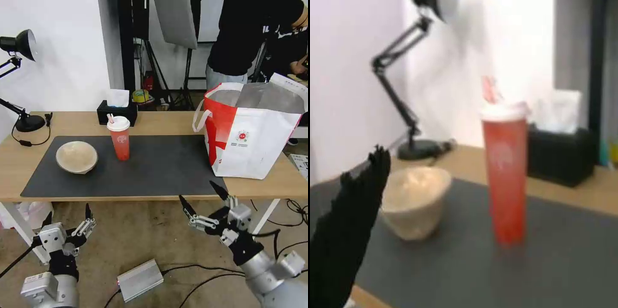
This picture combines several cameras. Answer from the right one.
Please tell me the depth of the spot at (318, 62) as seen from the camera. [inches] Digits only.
49.8
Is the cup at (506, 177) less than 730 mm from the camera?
yes
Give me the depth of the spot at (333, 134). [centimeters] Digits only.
132.4
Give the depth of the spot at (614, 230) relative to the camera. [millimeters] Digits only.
552
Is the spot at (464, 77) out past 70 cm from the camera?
yes
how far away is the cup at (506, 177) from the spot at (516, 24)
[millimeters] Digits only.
612
